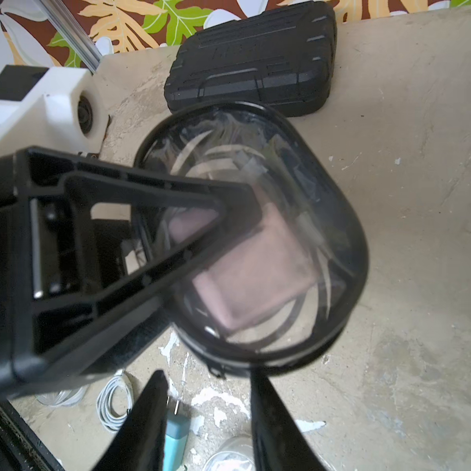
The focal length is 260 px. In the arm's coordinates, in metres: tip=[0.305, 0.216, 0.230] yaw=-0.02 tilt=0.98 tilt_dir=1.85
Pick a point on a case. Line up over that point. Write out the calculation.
Case: pixel (263, 57)
Where the gripper would land: (292, 379)
Error right in the image ≈ 0.023 m (as if seen from straight overhead; perspective puts the point's pixel left of the landing spot)
Error up in the image ≈ 0.360 m
Image right, in the arm's axes = (cos(yaw), sin(yaw)) = (cos(-0.02), sin(-0.02)) = (1.000, -0.020)
Image up, in the arm's axes = (-sin(yaw), cos(yaw)) = (0.020, 1.000)
Move = error right × image right + error up × image up = 0.023 × (1.000, -0.020) + 0.360 × (0.020, 1.000) = (0.030, 0.360) m
Goal = tip + move = (0.305, 0.216) + (0.030, 0.360) = (0.335, 0.576) m
Length of the move = √(0.030² + 0.360²) = 0.361 m
Lined up already (within 0.02 m)? 0.361 ≥ 0.02, so no
